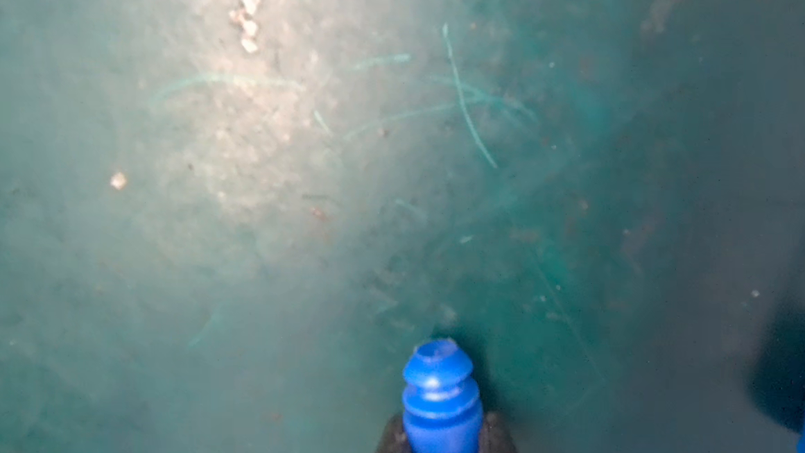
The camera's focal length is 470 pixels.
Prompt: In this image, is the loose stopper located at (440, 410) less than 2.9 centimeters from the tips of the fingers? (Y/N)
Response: Y

